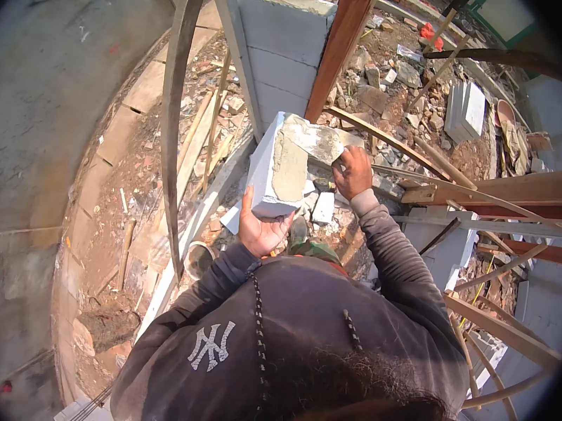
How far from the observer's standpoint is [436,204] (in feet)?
3.16

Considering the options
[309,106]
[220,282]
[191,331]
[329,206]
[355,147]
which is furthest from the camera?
[329,206]

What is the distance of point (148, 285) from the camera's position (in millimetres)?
1493

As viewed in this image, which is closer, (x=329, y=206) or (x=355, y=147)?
(x=355, y=147)

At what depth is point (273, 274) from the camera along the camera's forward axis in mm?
366

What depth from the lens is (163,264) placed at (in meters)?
1.41

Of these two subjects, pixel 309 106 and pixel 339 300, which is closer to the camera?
pixel 339 300

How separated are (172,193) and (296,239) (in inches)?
34.29

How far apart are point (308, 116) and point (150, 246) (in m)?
1.37

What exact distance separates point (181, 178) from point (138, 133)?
0.78 meters

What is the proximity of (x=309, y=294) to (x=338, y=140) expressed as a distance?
0.32 m

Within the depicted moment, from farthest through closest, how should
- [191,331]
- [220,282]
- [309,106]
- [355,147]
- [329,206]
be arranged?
1. [329,206]
2. [309,106]
3. [355,147]
4. [220,282]
5. [191,331]

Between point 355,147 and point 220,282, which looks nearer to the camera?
point 220,282

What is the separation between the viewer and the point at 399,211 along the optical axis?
139.3 centimetres

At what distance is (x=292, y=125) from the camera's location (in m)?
0.42

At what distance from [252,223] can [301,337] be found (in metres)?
0.29

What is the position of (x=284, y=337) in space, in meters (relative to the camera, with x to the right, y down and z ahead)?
(0.005, 0.133, 0.200)

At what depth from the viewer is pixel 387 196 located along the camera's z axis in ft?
4.54

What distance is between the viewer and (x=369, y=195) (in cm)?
47.9

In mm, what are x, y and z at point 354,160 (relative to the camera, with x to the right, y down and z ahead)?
(168, -112, 462)

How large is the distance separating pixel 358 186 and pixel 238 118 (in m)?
1.44

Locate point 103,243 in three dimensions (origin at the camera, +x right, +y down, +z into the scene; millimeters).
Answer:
(-1718, 323, 1561)

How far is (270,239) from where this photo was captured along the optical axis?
17.97 inches
